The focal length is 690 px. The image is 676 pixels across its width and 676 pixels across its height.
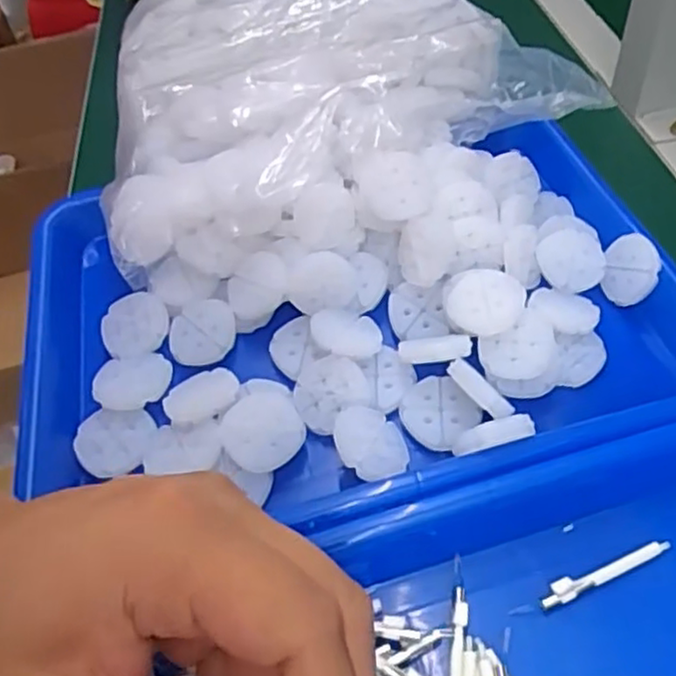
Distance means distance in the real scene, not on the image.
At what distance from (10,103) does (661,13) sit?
3.203ft

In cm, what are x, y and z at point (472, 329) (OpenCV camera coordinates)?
(6.6, -0.4, 33.3)

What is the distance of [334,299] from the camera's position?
360mm

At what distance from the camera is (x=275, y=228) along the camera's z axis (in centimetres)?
37.6

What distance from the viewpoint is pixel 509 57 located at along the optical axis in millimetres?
357

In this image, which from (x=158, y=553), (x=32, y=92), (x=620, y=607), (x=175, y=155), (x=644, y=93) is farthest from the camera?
(x=32, y=92)

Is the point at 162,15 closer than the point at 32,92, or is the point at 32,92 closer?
the point at 162,15

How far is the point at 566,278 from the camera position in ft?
1.20

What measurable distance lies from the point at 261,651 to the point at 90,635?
0.04 metres

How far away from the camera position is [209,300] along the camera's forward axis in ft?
1.22

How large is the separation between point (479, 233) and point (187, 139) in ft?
0.63

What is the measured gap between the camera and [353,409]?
0.32 meters

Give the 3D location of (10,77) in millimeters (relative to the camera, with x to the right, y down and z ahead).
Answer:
(-501, -400, 1037)

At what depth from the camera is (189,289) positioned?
1.228 feet

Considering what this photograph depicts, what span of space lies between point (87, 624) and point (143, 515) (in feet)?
0.09

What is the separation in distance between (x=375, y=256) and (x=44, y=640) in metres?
0.25

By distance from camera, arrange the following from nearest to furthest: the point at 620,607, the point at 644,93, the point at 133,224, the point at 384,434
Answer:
the point at 620,607
the point at 384,434
the point at 133,224
the point at 644,93

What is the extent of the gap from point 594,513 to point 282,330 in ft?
0.57

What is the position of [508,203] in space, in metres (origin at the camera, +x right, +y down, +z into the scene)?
(0.097, -0.076, 0.377)

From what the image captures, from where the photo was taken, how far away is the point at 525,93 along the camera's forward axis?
0.37 metres

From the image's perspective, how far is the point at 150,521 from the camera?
0.18 m

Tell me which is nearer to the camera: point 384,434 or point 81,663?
point 81,663

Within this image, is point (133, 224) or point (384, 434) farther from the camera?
point (133, 224)
